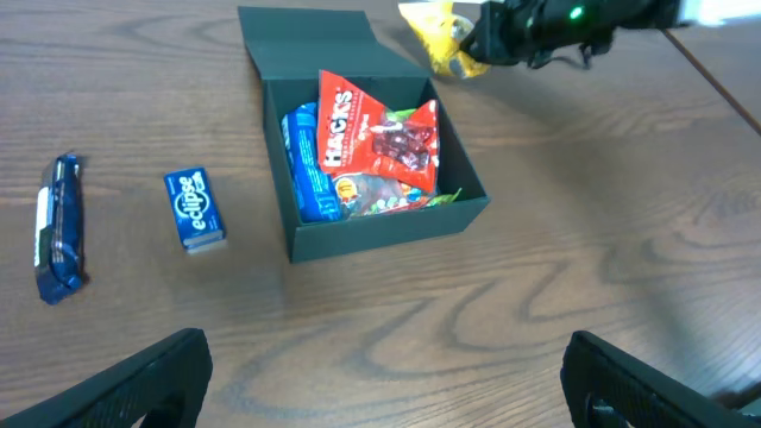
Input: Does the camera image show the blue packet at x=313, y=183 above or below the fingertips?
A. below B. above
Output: B. above
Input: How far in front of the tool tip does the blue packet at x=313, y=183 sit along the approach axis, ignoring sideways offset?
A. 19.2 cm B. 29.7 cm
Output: B. 29.7 cm
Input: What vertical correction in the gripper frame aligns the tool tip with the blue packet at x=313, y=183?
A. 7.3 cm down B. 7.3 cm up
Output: A. 7.3 cm down
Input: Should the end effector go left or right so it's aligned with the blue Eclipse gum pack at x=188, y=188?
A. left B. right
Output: A. left
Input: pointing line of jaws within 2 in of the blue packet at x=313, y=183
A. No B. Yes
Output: A. No
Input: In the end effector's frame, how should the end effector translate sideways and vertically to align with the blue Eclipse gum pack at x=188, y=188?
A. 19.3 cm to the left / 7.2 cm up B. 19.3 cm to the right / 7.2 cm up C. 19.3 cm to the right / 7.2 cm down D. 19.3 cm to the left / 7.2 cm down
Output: D. 19.3 cm to the left / 7.2 cm down
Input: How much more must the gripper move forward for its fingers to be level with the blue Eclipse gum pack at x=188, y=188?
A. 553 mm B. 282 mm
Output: B. 282 mm
